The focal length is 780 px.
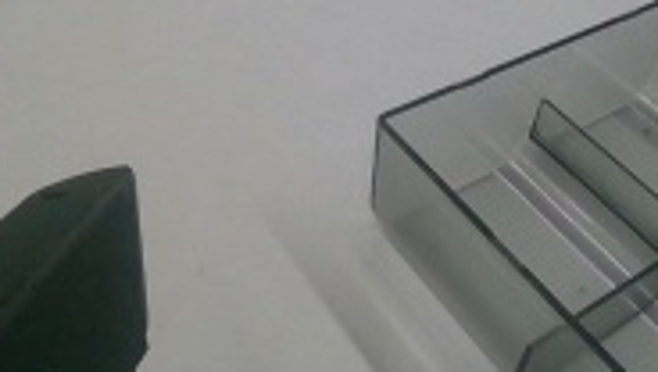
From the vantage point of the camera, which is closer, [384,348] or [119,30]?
[384,348]

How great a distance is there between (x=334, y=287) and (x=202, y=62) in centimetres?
10.1

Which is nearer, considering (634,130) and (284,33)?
(634,130)

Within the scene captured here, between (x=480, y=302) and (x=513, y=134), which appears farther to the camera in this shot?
(x=513, y=134)

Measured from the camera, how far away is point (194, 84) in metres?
0.26

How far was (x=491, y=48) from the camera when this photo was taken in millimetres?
283

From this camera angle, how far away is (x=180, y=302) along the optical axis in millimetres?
205

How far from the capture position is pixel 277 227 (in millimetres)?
223

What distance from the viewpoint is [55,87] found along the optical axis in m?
0.26

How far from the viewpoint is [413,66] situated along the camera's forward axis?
10.80 inches

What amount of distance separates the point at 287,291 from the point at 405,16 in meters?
0.13

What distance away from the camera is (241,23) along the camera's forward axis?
283 mm

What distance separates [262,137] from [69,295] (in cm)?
17.1

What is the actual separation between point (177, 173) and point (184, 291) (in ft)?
0.14

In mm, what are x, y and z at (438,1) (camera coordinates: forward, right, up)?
(301, 43, 72)

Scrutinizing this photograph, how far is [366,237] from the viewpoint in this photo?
222mm

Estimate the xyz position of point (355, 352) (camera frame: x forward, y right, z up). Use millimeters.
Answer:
(198, 7, -42)
